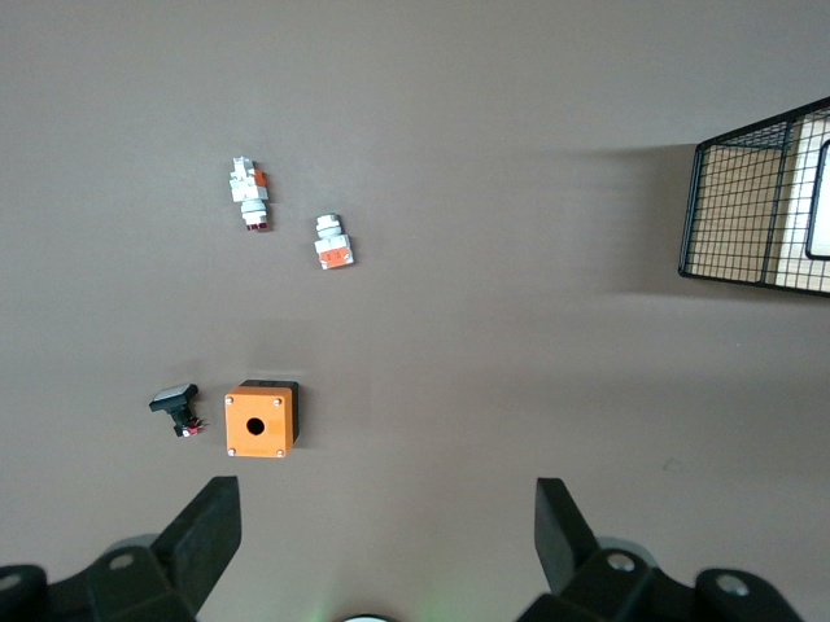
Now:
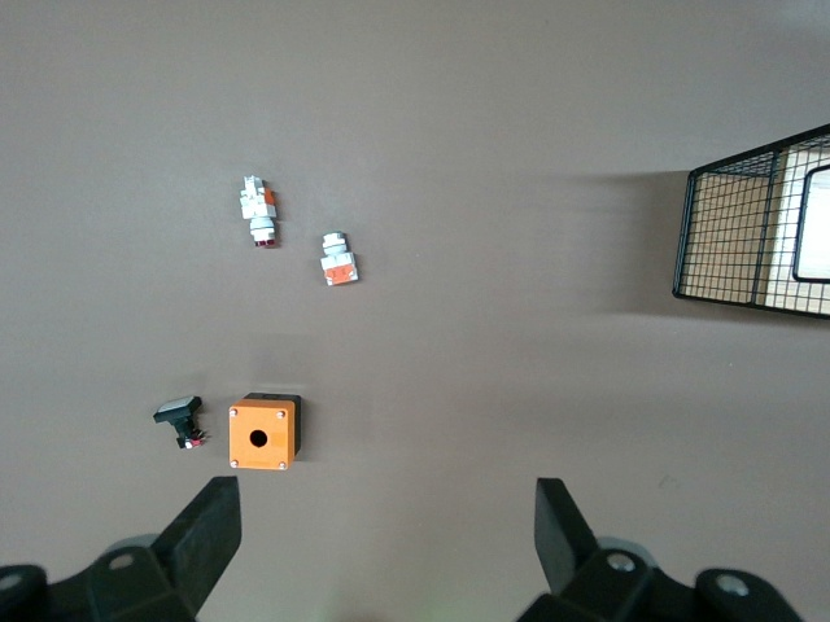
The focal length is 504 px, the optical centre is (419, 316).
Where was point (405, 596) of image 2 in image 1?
[407, 580]
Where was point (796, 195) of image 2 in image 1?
[811, 167]
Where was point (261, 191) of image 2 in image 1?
[251, 172]
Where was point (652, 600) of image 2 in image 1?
on the gripper
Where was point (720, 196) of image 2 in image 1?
[729, 170]
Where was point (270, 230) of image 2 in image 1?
[262, 212]
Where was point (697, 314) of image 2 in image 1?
[704, 293]
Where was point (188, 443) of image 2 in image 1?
[186, 432]
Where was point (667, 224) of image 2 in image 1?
[673, 201]
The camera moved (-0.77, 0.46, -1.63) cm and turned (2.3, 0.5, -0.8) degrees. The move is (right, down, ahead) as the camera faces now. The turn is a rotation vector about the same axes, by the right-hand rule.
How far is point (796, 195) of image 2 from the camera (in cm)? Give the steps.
In image 1: (811, 167)
Lens distortion: small
Corrected for the turn = (811, 167) rotated by (-2.3, -0.5, 0.8) degrees = (802, 195)
Parallax in x = 802 − 796 = 6 px, too small to triangulate
Estimated depth ≈ 44.8 cm
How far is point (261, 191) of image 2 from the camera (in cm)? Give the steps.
In image 1: (251, 172)
Lens distortion: small
Corrected for the turn = (251, 172) rotated by (-2.3, -0.5, 0.8) degrees = (250, 191)
Parallax in x = 250 − 261 = -11 px
Pixels from centre = 250 − 419 = -169 px
Depth = (focal length × move right − pixels from centre × move ahead) / parallax = (504 × (-0.77) − (-169) × (-1.63)) / (-11) = (-388.08 − 275.47) / (-11) = -663.55 / (-11) = 60.3 cm
